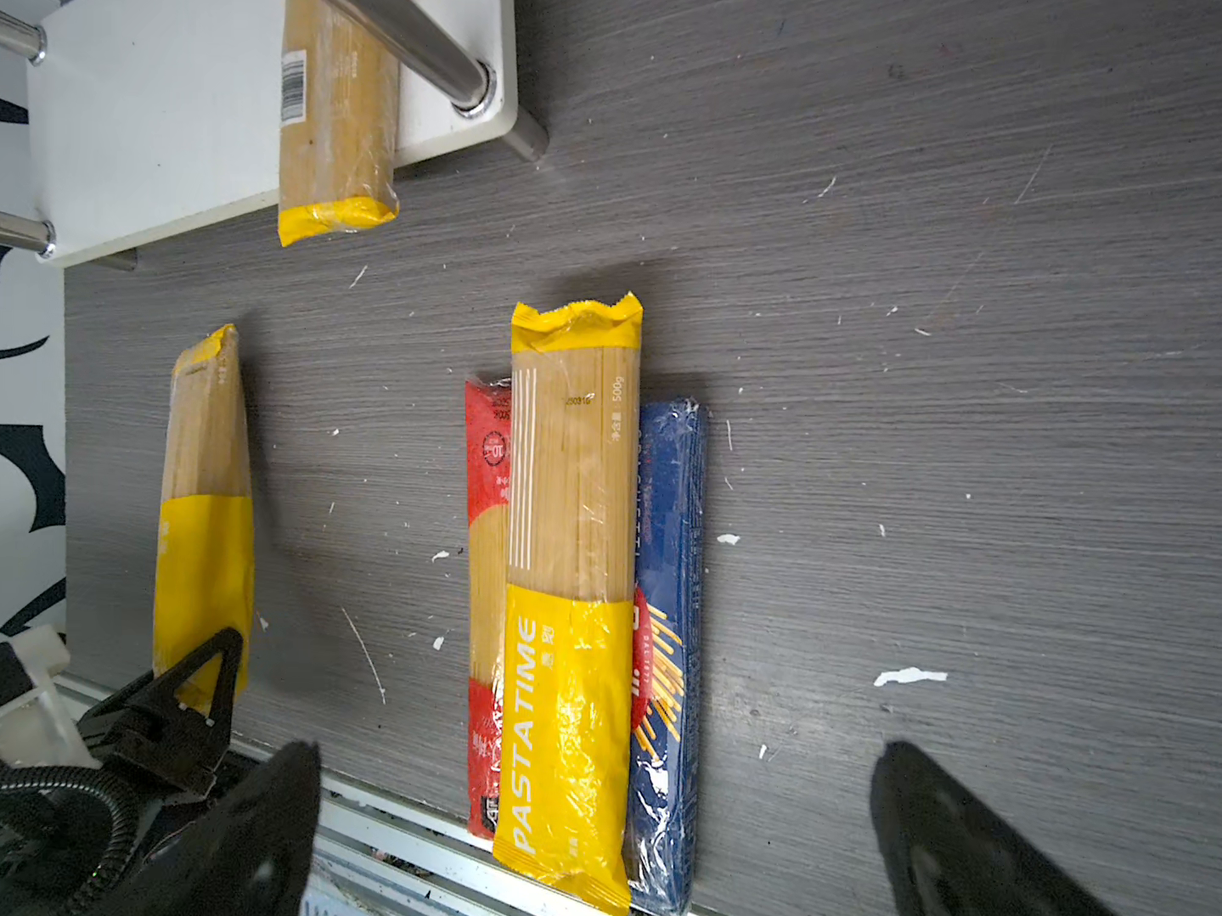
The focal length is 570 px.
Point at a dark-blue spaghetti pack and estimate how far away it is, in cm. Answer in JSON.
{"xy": [663, 793], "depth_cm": 32.2}
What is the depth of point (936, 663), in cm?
29.8
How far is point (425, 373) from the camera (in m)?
0.436
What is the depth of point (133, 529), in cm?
59.7
